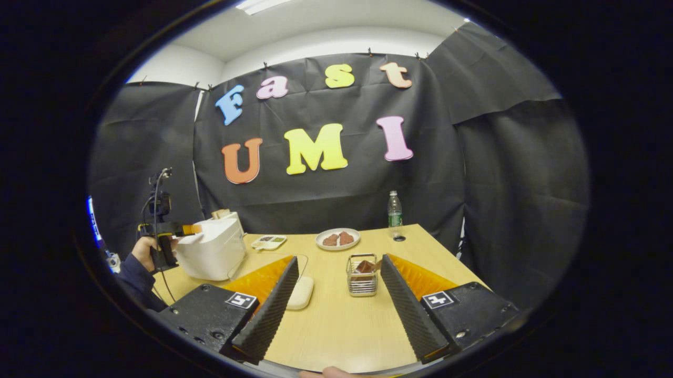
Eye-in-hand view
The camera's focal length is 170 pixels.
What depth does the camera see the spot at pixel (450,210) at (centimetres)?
88.6 cm
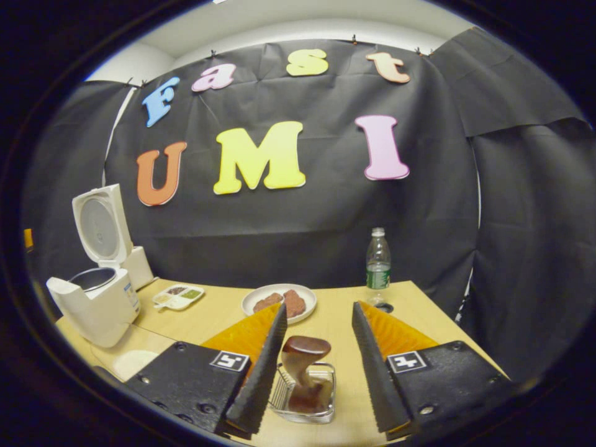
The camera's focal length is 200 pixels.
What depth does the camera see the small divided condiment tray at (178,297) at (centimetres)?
53.0 cm
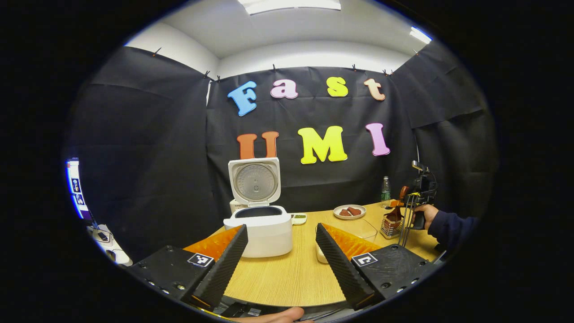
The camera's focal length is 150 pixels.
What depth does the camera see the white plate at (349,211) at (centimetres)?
78.9 cm
